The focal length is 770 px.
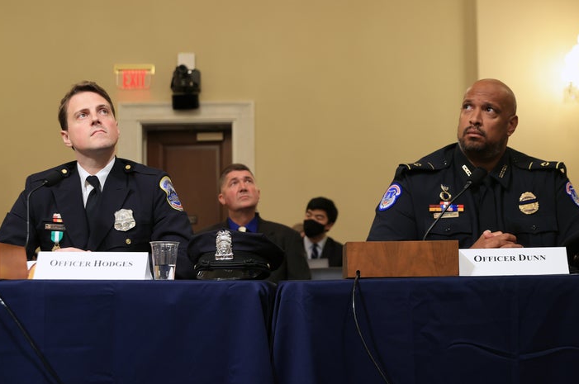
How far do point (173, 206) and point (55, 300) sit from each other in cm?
103

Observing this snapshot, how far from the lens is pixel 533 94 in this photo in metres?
5.67

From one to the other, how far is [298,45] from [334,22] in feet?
1.12

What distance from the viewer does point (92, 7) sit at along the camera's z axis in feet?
20.5

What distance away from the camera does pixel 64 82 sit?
615 centimetres

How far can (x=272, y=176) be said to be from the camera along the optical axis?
6.12 meters

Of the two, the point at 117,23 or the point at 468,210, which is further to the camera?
the point at 117,23

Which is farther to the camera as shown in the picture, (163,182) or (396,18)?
(396,18)

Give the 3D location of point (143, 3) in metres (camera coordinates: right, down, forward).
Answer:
(-1.19, -1.53, 6.23)

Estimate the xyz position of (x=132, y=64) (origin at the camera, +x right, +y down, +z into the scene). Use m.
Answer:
(-1.26, -1.02, 6.16)

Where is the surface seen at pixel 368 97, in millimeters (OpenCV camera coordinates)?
(635, -754, 6140)

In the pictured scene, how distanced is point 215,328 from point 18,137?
4.93m

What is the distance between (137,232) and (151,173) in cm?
27

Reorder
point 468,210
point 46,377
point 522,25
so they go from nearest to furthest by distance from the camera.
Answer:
point 46,377
point 468,210
point 522,25

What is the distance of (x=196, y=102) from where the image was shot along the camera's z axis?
611cm

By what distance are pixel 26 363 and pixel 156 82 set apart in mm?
4689

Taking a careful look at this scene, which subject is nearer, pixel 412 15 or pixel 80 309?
pixel 80 309

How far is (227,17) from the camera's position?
6210mm

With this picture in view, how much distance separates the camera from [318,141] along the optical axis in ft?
20.1

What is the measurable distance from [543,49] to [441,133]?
0.98 meters

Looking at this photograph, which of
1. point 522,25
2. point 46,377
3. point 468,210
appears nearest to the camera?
point 46,377

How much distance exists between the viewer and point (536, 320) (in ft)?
5.87

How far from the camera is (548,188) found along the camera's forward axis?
9.17 ft
